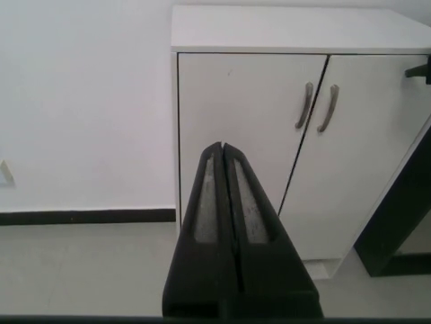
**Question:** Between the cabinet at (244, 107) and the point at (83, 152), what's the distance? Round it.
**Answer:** Estimated: 0.54 m.

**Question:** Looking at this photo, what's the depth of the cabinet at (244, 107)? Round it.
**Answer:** Estimated at 0.49 m.

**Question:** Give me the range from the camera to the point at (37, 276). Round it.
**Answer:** Estimated at 0.87 m.

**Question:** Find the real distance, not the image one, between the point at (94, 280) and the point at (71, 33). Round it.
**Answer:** Around 0.70 m, point to point.

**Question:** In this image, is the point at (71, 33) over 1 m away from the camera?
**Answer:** no

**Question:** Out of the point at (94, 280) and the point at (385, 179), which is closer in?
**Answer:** It looks like the point at (385, 179) is nearer.

